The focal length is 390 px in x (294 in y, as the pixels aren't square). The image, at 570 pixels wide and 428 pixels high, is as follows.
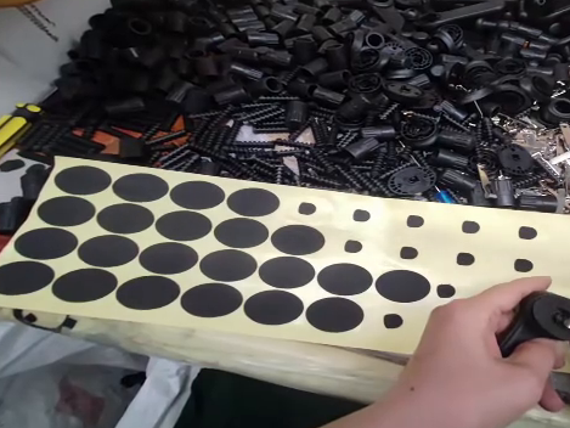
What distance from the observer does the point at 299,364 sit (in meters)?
0.265

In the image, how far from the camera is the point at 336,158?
0.319 meters

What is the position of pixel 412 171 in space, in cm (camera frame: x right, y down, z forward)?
(10.2, -4.6, 30.0)

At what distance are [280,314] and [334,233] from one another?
82 millimetres

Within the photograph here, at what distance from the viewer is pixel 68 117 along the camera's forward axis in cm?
40.3

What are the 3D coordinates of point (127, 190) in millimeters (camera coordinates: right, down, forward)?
(-111, -26, 340)

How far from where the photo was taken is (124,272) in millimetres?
321

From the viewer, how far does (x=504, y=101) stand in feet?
0.991

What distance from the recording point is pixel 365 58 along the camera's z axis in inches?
13.42

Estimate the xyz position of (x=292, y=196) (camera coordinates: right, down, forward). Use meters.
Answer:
(0.007, -0.019, 0.312)

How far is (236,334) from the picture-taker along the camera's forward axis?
284 mm

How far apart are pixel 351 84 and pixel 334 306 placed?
24.8cm

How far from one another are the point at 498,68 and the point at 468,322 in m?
0.308

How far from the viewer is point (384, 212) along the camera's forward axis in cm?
29.1

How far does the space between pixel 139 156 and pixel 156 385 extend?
0.306 metres

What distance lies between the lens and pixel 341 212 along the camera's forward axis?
30.0cm

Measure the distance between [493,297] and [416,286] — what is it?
7.4cm
